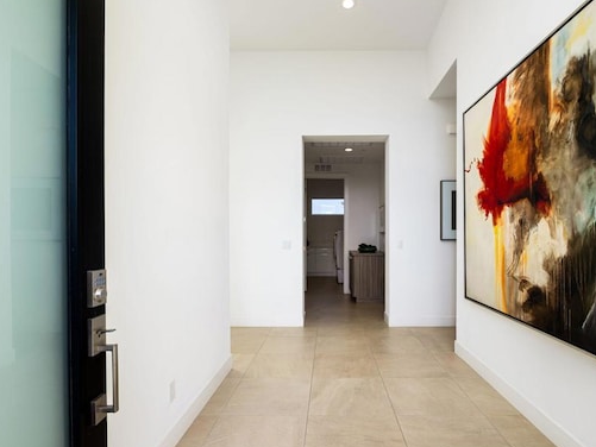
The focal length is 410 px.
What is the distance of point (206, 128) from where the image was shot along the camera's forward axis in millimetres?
3105

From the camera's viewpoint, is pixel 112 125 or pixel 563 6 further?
pixel 563 6

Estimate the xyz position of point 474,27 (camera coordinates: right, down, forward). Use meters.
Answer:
(1.55, -1.72, 3.55)

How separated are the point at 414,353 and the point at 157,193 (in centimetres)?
309

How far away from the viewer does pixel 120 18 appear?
1845 mm

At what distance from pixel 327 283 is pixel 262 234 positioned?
16.5 feet

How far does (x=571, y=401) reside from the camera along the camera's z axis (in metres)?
2.10

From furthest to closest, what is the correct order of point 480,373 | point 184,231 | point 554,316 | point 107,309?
point 480,373 → point 184,231 → point 554,316 → point 107,309

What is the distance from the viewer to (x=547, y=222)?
2.23 m

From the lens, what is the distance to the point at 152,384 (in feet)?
6.90

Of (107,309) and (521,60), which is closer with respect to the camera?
(107,309)

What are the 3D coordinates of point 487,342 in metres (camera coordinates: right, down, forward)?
(1.57, 0.99, 3.28)

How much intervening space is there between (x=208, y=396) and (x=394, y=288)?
120 inches

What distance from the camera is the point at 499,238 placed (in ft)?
9.64

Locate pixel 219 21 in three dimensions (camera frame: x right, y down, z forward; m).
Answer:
(-0.65, -1.68, 3.51)

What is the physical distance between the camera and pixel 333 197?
40.7 feet

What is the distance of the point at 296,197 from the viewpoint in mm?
5465

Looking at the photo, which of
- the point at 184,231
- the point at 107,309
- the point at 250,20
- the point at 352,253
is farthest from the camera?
the point at 352,253

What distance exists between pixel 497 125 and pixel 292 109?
3062 millimetres

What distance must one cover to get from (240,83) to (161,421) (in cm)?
442

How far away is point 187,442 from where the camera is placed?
7.90 ft

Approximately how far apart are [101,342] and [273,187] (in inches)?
172

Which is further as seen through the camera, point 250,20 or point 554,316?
point 250,20
